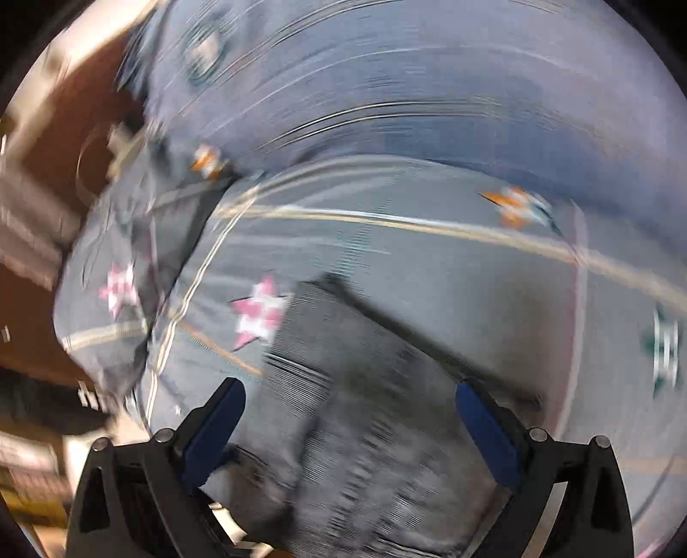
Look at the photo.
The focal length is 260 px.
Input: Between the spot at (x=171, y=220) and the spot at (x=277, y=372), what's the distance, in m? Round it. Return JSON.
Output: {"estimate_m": 0.32}
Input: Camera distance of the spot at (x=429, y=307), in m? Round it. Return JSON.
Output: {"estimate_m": 0.23}
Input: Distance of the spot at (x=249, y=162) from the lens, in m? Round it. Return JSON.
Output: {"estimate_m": 0.39}
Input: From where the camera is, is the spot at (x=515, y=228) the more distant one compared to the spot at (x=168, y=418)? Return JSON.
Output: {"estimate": false}
